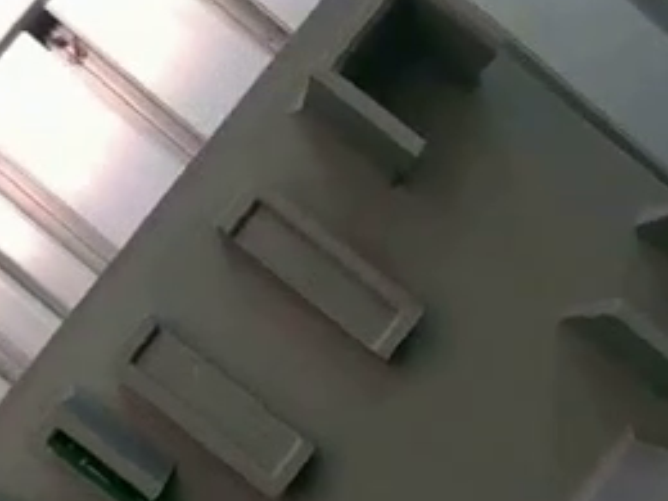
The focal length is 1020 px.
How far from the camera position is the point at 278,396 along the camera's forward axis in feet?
0.910

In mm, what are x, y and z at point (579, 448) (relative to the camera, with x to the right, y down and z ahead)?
(68, 55, 284)

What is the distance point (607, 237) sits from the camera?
11.38 inches

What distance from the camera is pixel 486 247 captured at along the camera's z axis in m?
0.286

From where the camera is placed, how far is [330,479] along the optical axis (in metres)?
0.277

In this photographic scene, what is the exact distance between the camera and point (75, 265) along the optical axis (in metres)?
0.283

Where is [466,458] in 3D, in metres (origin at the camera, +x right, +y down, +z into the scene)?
(0.036, 0.058, 0.281)

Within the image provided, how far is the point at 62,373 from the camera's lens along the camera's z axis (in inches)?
10.78

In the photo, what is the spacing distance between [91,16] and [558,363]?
0.163m

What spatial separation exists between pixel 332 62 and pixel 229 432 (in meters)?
0.099

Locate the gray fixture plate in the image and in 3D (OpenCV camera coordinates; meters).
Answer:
(474, 456), at (0.038, 0.057, 0.281)

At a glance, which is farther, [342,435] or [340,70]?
[342,435]

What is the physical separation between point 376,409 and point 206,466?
0.049 m

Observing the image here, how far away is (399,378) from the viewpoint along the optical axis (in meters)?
0.281

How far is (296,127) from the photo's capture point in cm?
28.4

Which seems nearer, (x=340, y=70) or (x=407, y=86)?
(x=340, y=70)

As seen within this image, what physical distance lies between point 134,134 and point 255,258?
52 millimetres
